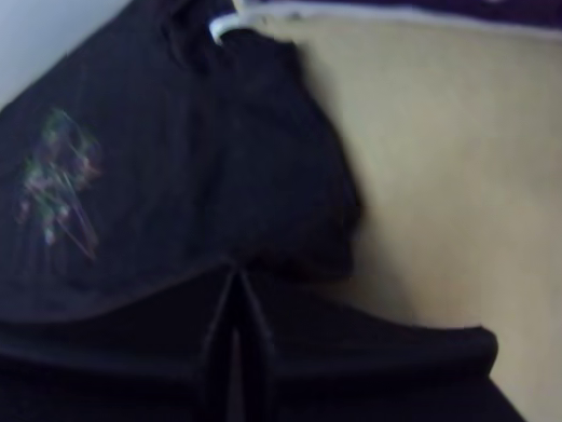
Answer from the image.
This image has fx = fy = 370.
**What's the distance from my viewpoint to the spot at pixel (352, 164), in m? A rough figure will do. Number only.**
0.21

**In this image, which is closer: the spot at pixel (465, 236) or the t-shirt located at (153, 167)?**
spot at pixel (465, 236)

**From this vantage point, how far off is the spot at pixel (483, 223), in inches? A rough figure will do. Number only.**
7

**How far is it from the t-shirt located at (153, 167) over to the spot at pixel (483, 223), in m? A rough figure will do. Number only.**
0.23

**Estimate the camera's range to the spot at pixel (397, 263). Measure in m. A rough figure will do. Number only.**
0.19

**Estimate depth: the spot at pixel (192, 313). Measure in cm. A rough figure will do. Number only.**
6

